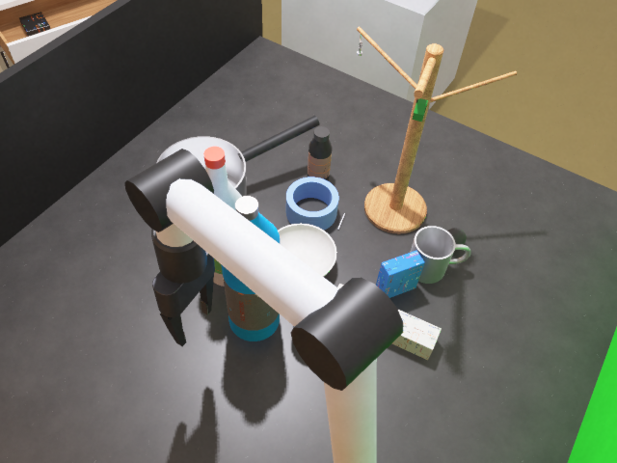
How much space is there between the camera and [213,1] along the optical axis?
128.7cm

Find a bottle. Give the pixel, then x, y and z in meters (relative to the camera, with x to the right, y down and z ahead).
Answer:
[320,154], at (0.024, -0.150, 1.142)

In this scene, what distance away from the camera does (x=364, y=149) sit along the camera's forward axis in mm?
1280

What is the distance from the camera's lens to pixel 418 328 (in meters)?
0.97

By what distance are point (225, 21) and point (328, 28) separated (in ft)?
2.66

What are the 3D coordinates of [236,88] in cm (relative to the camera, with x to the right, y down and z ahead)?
(-17.1, -34.1, 138.7)

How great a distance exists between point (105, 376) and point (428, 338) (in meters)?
0.53

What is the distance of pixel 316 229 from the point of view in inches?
43.12

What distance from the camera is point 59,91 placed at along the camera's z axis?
3.390ft

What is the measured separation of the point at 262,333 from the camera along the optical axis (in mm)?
974

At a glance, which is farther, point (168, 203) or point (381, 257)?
point (381, 257)

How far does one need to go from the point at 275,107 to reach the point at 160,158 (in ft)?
1.15

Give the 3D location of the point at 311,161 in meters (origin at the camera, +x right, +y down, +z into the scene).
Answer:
(0.007, -0.140, 1.166)

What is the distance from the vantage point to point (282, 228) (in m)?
1.09

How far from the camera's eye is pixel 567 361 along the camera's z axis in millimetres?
993

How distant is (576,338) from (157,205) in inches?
31.30

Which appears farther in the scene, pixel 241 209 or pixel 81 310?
pixel 81 310
